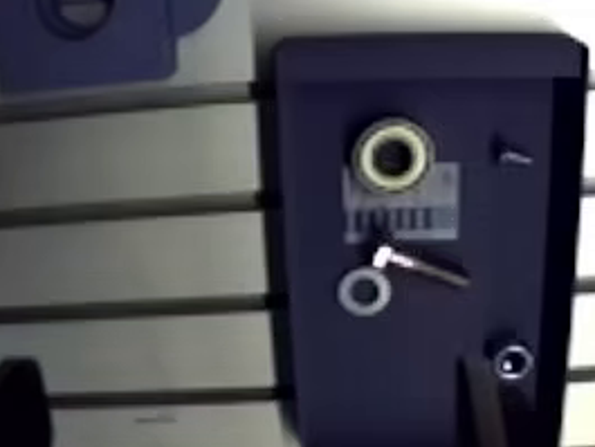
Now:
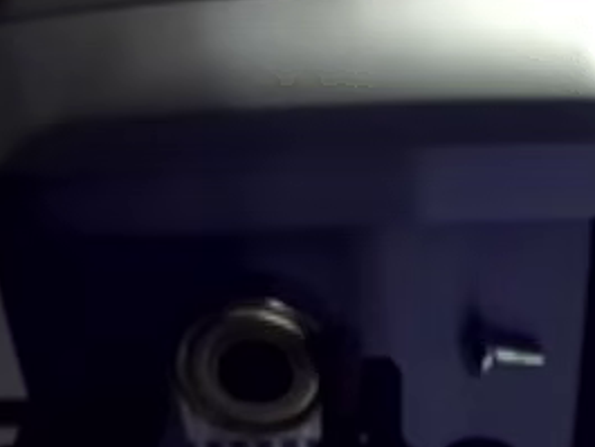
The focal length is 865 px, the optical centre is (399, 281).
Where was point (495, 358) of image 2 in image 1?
[506, 156]
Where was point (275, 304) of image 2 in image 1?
[404, 120]
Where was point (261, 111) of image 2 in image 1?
[397, 33]
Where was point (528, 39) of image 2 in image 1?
[522, 4]
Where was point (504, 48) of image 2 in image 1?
[511, 8]
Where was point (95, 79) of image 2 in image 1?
[315, 15]
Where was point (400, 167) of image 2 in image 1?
[470, 50]
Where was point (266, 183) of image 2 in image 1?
[412, 55]
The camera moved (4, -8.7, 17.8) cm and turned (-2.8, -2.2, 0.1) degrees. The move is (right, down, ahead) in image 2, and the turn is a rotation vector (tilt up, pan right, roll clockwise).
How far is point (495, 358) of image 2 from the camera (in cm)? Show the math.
Match in image 1: (506, 156)
Lens distortion: small
Without the rotation = (506, 156) rotated by (2.8, 2.2, -0.1) degrees = (541, 111)
Parallax in y = 111 - 358 = -247 px
Pixels from centre = 111 - 281 = -170 px
Depth = (focal length * move down - pixels from centre * move ahead) / parallax = (865 * (-8.7) - (-170) * 17.8) / (-247) = (-7525.5 - (-3026)) / (-247) = -4499.5 / (-247) = 18.2 cm
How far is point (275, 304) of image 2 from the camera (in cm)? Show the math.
Match in image 1: (404, 120)
Lens distortion: small
Without the rotation = (404, 120) rotated by (2.8, 2.2, -0.1) degrees = (437, 76)
Parallax in y = 76 - 304 = -228 px
Pixels from centre = 76 - 281 = -205 px
Depth = (focal length * move down - pixels from centre * move ahead) / parallax = (865 * (-8.7) - (-205) * 17.8) / (-228) = (-7525.5 - (-3649)) / (-228) = -3876.5 / (-228) = 17.0 cm
